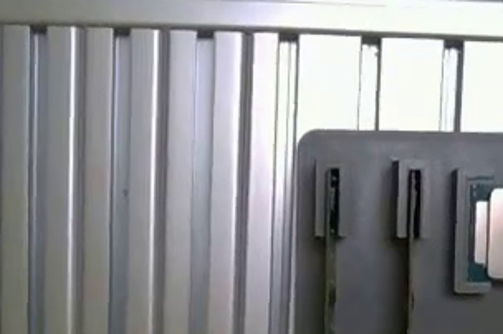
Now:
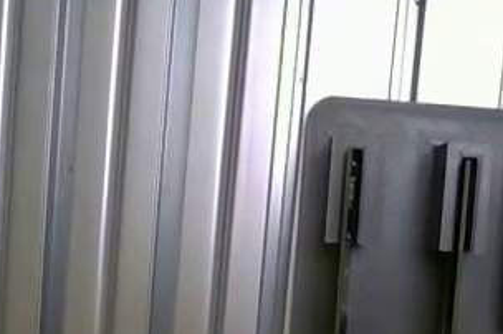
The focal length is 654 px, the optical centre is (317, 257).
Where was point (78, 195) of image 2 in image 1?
[132, 212]
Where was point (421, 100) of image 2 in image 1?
[381, 126]
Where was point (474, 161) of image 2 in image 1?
[418, 172]
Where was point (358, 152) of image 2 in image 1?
[335, 171]
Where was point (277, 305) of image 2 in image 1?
[283, 285]
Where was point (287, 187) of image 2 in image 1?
[286, 197]
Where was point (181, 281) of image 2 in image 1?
[211, 272]
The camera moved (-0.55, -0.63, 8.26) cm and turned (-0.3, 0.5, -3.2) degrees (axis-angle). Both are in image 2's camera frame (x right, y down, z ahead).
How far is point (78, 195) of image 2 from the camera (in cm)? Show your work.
In image 1: (132, 212)
Lens distortion: small
With the camera's turn undone = (132, 212) rotated by (0.3, -0.5, 3.2) degrees = (129, 198)
Disparity in x = 129 − 78 = 51 px
Pixels from centre = 129 − 317 = -188 px
Depth = (focal length × move right − pixels from centre × move ahead) / disparity = (654 × (-0.55) − (-188) × 8.26) / 51 = (-359.7 − (-1552.88)) / 51 = 1193.18 / 51 = 23.4 cm
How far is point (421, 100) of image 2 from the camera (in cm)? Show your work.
In image 1: (381, 126)
Lens distortion: small
With the camera's turn undone = (381, 126) rotated by (0.3, -0.5, 3.2) degrees = (383, 126)
Disparity in x = 383 − 421 = -38 px
Pixels from centre = 383 − 317 = 66 px
Depth = (focal length × move right − pixels from centre × move ahead) / disparity = (654 × (-0.55) − 66 × 8.26) / (-38) = (-359.7 − 545.16) / (-38) = -904.86 / (-38) = 23.8 cm
